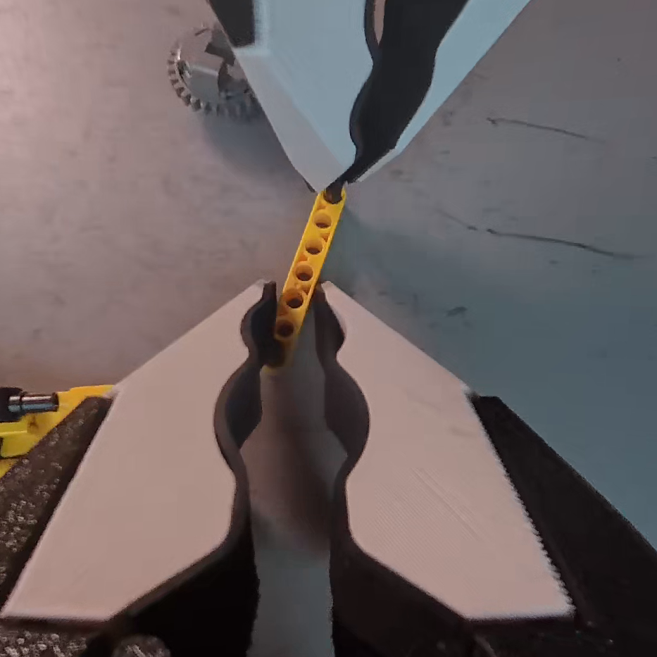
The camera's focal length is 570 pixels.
Of the point at (592, 269) and the point at (319, 565), the one in front from the camera's view is the point at (319, 565).
From the lens, the point at (525, 370) is about 6.2 inches away.
The point at (301, 391) sits 5.9 inches from the camera.
The camera is separated from the point at (442, 320) by 6.3 inches.
As far as I can tell, the point at (70, 205) is 6.2 inches from the camera.
From the lens, the point at (17, 283) is about 5.9 inches away.
